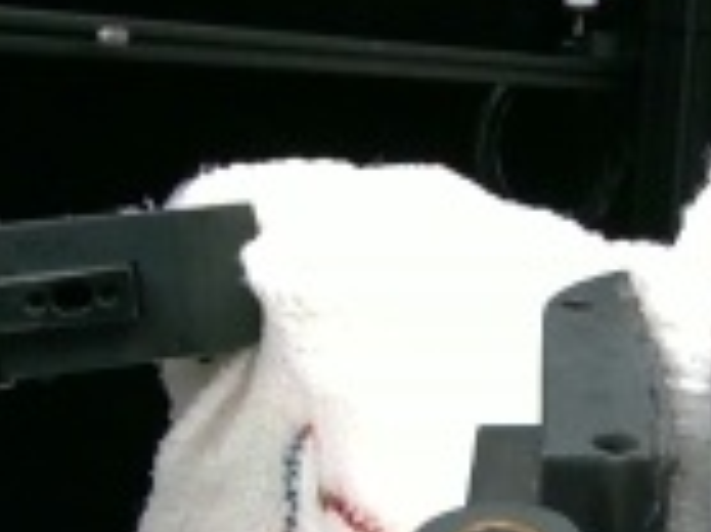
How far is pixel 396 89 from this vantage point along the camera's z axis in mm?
1369

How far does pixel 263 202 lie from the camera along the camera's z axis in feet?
0.625

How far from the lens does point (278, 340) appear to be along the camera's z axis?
0.592 feet

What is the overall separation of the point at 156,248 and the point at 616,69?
4.267ft

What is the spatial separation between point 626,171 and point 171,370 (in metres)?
1.321

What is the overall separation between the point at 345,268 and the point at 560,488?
9.9 cm

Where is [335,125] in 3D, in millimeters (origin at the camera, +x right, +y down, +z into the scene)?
(-19, -164, 1342)

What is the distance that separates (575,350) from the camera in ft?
0.309

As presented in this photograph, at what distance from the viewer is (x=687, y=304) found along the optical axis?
105 millimetres

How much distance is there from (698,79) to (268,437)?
50.78 inches

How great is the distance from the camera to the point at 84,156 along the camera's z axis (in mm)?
1218

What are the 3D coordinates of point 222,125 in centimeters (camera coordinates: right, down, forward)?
(-13.9, -15.3, 127.8)

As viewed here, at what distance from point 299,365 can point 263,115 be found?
1141 mm

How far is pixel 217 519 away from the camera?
191 mm

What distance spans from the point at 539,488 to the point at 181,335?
112 mm

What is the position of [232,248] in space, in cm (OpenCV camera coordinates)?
(-1.9, -0.3, 18.4)

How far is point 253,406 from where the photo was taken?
185mm

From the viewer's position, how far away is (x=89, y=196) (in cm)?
123.1
